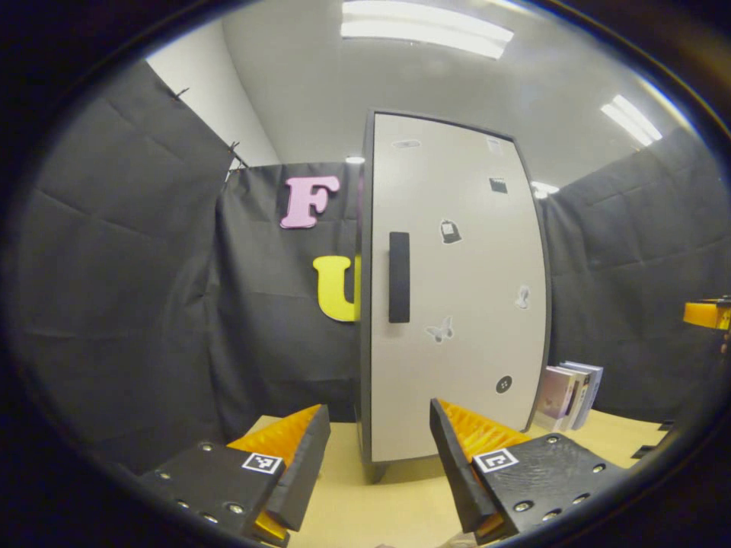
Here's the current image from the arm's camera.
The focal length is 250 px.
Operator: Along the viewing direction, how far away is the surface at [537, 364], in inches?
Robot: about 13.3 inches
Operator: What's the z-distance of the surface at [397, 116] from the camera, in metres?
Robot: about 0.396 metres
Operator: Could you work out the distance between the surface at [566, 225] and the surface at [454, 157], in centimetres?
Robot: about 111.8 centimetres
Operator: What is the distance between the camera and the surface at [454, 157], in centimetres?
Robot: about 38.6 centimetres
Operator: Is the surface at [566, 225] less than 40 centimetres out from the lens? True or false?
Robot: false
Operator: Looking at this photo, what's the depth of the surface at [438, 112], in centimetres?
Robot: about 159.9 centimetres
